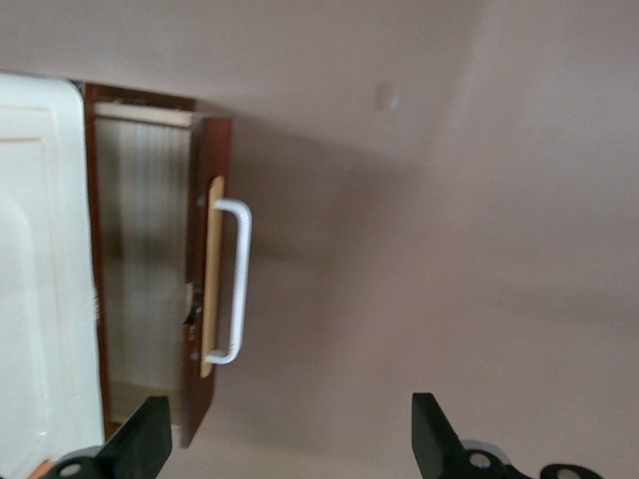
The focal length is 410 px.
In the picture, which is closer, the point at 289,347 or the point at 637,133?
the point at 637,133

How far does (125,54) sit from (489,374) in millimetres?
629

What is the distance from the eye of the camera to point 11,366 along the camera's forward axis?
0.910 feet

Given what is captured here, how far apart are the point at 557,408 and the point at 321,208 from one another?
435 millimetres

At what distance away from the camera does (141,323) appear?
1.373 ft

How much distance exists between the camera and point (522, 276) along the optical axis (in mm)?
520

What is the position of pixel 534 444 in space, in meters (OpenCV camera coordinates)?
(0.315, 0.300, 0.588)

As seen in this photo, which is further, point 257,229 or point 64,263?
point 257,229

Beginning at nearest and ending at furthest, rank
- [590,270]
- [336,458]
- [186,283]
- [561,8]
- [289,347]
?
[186,283] → [561,8] → [590,270] → [289,347] → [336,458]

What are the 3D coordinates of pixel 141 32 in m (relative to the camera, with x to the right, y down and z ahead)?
(-0.211, -0.245, 0.488)

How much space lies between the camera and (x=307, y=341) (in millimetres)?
582

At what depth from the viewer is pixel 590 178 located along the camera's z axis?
18.79 inches

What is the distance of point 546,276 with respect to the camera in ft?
1.694

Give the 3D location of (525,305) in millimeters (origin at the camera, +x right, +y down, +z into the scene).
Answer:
(268, 86, 530)

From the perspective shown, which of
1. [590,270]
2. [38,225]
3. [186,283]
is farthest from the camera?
[590,270]

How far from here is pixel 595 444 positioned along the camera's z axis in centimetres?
57.7

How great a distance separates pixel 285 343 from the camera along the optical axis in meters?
0.588

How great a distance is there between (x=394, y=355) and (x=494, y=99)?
35.2 cm

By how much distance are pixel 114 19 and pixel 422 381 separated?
611mm

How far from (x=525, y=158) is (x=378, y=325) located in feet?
0.914

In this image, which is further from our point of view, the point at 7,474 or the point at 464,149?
the point at 464,149

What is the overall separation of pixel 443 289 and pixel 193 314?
321 mm

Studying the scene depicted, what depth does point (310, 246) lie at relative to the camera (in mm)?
541
